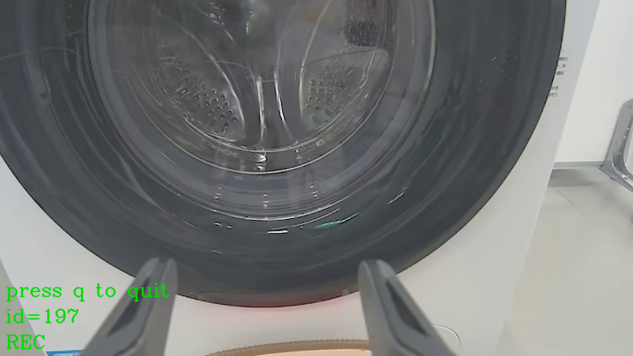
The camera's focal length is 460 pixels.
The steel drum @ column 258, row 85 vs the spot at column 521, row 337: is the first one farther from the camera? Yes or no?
No

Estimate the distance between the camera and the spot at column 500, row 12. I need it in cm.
About 37.0 centimeters

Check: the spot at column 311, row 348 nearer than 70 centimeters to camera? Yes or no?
Yes

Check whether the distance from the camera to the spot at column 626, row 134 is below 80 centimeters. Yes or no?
No

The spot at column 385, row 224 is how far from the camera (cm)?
About 44.0 centimeters

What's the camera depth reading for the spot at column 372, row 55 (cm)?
About 42.9 centimeters

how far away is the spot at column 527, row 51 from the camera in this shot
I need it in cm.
About 37.6 centimeters

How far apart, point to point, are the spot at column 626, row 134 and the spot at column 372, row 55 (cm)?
About 99.5 centimeters

